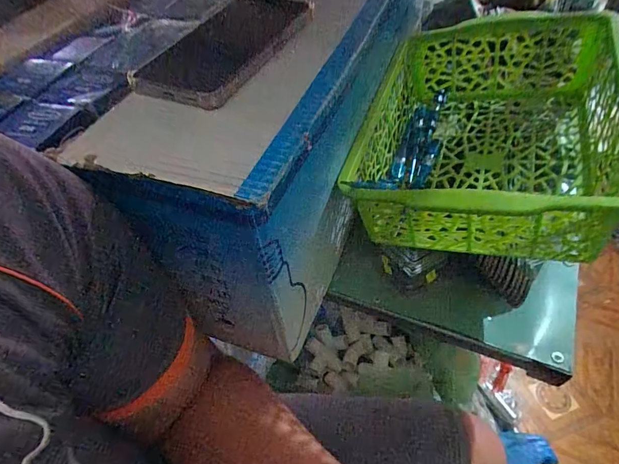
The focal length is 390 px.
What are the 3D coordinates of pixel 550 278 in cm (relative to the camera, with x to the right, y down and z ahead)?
(25.3, 4.9, 41.3)

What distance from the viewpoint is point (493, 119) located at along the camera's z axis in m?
0.477

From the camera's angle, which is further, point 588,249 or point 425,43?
point 425,43

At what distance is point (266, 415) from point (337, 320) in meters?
0.394

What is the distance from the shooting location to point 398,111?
0.471 m

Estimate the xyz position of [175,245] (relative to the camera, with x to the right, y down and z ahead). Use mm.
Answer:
(-95, 10, 280)

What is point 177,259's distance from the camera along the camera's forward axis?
0.294 metres

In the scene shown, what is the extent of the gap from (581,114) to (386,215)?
0.271 meters

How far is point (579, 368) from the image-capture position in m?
1.065

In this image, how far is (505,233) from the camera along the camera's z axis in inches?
12.33

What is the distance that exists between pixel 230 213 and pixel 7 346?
4.73 inches

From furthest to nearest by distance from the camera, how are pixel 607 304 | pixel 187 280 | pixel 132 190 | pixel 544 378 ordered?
pixel 607 304
pixel 544 378
pixel 187 280
pixel 132 190

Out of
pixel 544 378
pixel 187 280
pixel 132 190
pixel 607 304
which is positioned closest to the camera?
pixel 132 190

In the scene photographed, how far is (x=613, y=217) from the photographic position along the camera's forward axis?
0.874ft

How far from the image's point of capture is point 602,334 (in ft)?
3.797

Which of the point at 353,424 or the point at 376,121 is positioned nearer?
the point at 376,121

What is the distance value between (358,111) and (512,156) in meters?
0.181

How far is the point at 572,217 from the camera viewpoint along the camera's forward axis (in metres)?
0.276

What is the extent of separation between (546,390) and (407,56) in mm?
959

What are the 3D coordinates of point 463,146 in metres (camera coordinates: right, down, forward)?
(0.177, -0.098, 0.455)

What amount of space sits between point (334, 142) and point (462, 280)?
0.194 metres

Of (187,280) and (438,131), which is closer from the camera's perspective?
(187,280)

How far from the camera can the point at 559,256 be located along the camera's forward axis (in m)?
0.318
